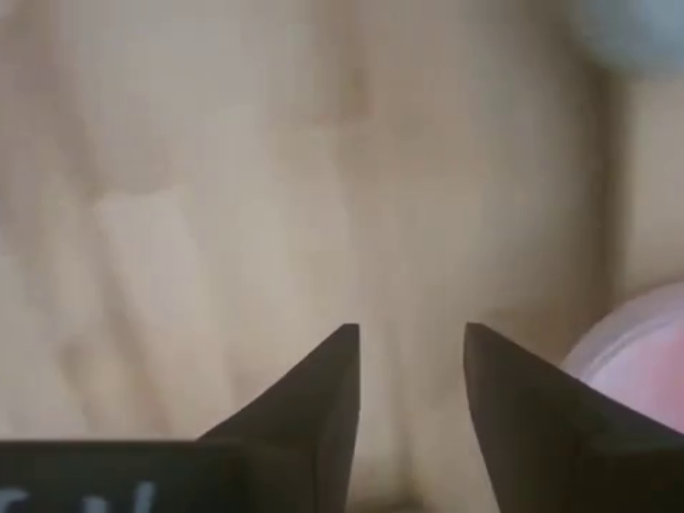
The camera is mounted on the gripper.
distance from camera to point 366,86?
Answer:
Approximately 0.200 meters.
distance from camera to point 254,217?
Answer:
Approximately 0.225 meters.
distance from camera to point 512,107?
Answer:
Approximately 0.199 meters.
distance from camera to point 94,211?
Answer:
Approximately 0.229 meters.
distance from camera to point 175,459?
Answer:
Approximately 0.036 meters.
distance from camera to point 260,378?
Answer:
Approximately 0.261 meters.
